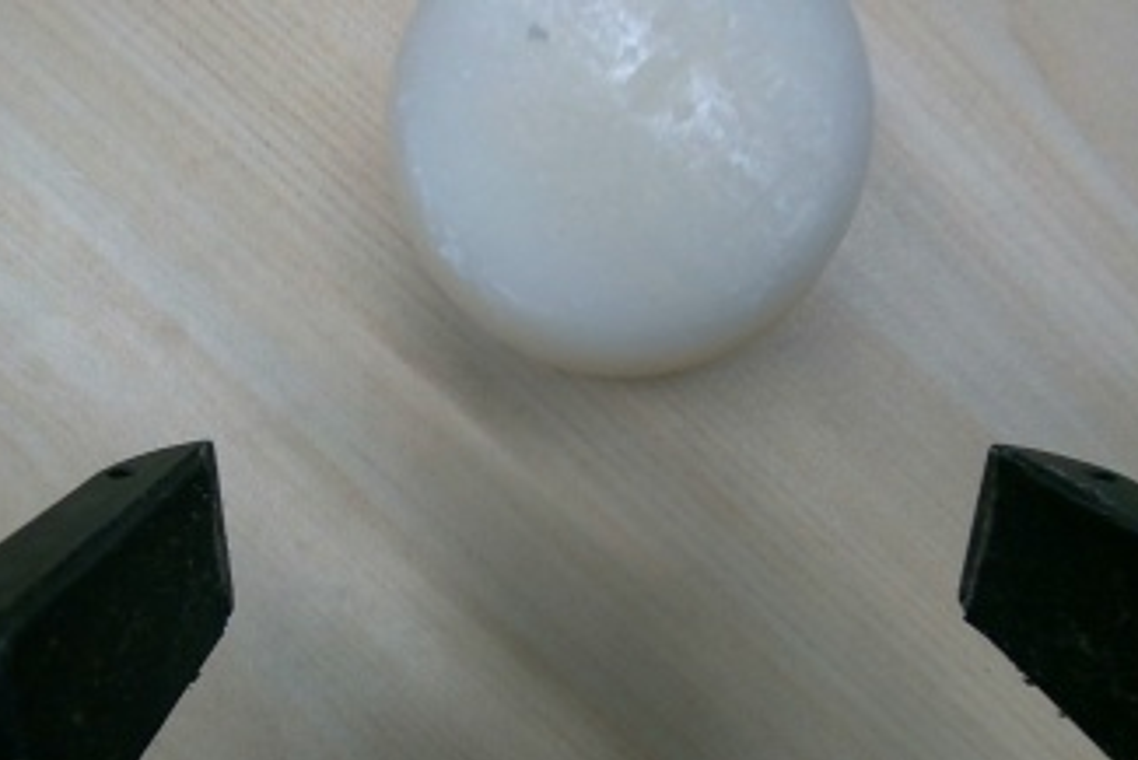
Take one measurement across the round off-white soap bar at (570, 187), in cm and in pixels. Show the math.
Physical span ≈ 5.8 cm
Endpoints: (404, 187), (859, 187)
Span in the image = 859 - 404 = 455 px
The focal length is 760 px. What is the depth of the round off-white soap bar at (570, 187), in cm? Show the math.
Distance from the camera = focal length × physical span / span in the image = 760 × 5.8 / 455 = 9.7 cm
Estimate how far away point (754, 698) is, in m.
0.138
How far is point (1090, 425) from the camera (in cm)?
13.5
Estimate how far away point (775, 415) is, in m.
0.136
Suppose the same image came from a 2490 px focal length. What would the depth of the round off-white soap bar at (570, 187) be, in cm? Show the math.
Distance from the camera = focal length × physical span / span in the image = 2490 × 5.8 / 455 = 31.7 cm
